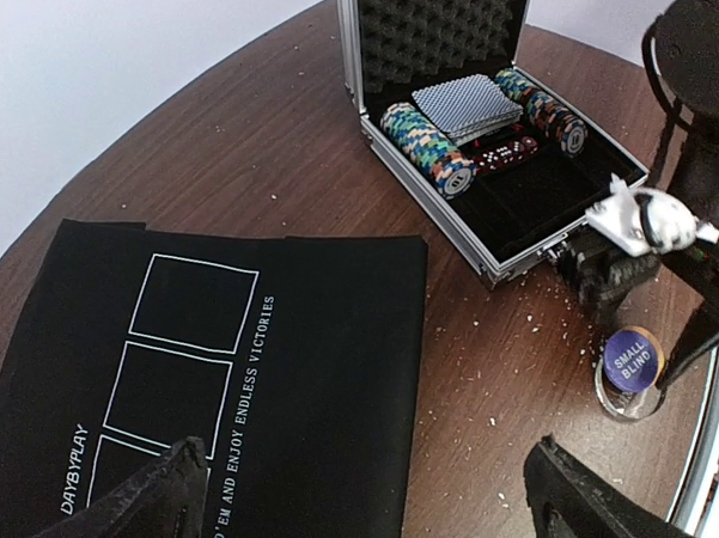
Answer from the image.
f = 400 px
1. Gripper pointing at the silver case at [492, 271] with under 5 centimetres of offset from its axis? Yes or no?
No.
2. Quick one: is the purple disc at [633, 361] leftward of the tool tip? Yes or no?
No.
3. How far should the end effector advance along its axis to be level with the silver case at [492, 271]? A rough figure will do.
The silver case at [492, 271] is 19 centimetres ahead.
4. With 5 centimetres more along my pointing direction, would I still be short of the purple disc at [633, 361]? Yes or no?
Yes.
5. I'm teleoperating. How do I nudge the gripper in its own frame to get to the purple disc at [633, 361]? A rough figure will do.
It's 19 centimetres right, 7 centimetres down and 12 centimetres forward.
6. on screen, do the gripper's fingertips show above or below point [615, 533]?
In the photo, the gripper's fingertips are above point [615, 533].
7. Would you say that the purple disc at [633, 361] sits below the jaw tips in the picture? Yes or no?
No.
